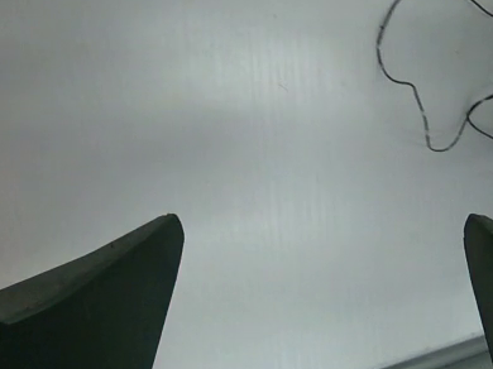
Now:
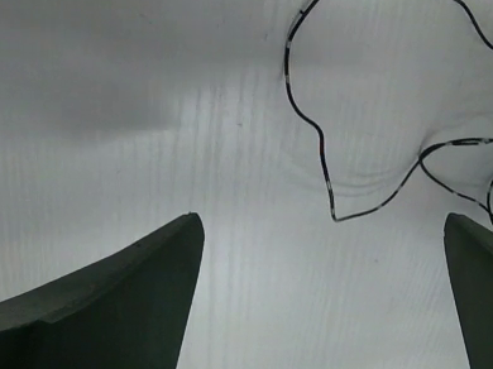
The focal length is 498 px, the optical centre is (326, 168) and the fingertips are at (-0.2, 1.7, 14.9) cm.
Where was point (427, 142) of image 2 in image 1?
[470, 102]
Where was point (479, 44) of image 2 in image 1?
[485, 18]
